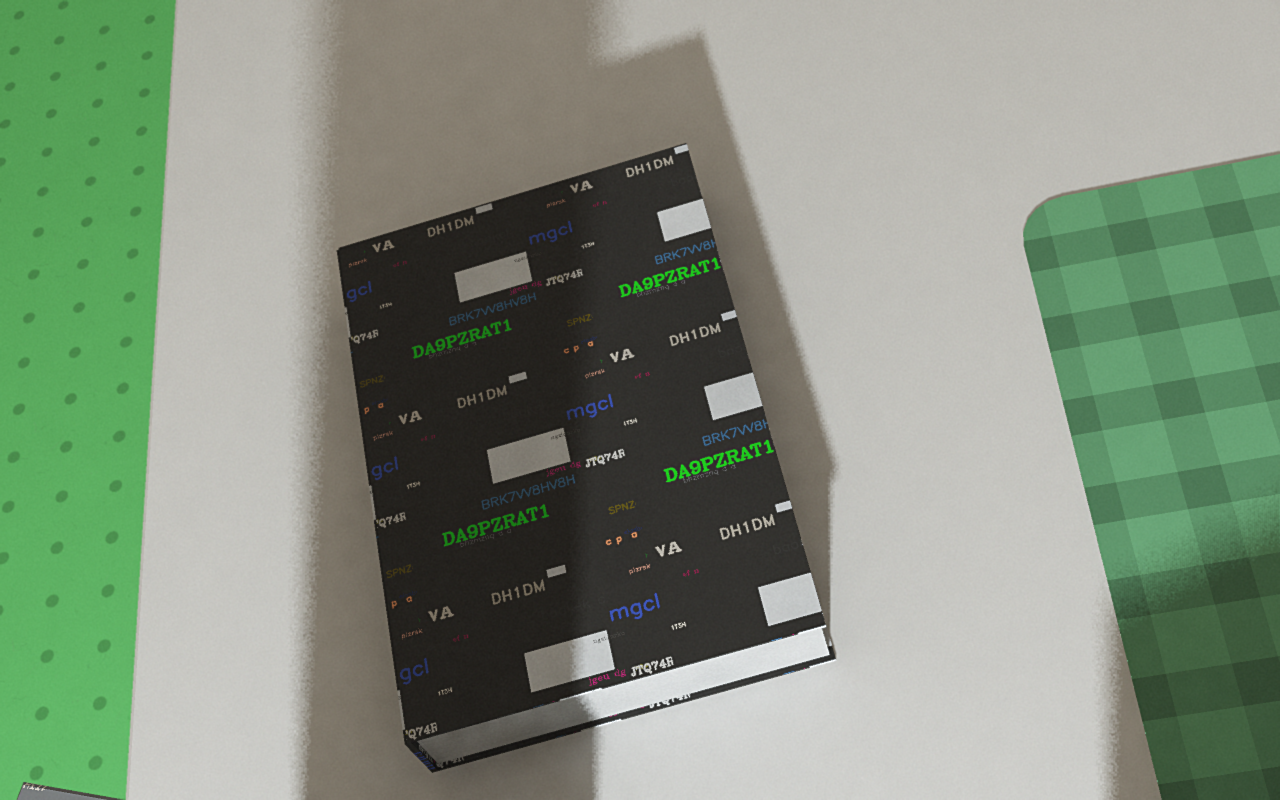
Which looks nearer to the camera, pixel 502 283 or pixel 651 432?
pixel 651 432

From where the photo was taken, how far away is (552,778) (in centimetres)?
52.1

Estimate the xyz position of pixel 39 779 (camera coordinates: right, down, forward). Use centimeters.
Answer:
(-48.8, 30.8, 140.9)

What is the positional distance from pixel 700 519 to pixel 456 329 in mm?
113

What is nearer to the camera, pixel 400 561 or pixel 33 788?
pixel 33 788

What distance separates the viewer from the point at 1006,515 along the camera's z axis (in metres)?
0.533

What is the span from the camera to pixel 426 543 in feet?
1.768

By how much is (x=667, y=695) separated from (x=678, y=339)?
0.114 meters

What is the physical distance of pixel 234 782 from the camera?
542mm

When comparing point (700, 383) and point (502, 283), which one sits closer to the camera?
point (700, 383)

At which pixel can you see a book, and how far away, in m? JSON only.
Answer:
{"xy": [569, 465], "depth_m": 0.542}

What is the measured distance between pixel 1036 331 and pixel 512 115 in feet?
0.714

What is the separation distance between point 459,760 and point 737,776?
8.6 centimetres

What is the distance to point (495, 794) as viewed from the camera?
0.522 metres

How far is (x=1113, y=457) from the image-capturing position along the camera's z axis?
0.534m

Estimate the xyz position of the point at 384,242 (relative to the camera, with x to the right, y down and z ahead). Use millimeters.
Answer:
(-89, -55, 603)

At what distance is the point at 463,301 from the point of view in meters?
0.583

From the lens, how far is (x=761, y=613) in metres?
0.504
